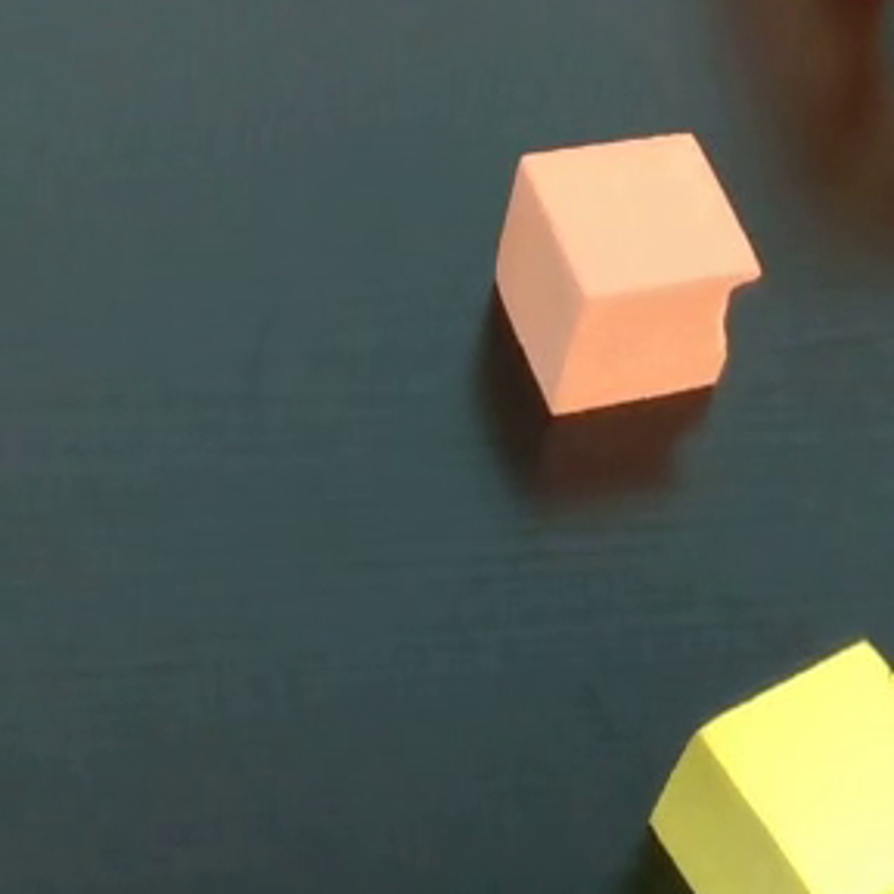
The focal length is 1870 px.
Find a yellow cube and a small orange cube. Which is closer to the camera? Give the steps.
Yellow cube: pixel (821, 811), depth ≈ 29.2 cm
Small orange cube: pixel (628, 252), depth ≈ 35.4 cm
Comparison: 29.2 < 35.4
Answer: yellow cube
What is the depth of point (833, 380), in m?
0.40
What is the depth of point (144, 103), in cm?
40.3
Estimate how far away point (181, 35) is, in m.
0.42
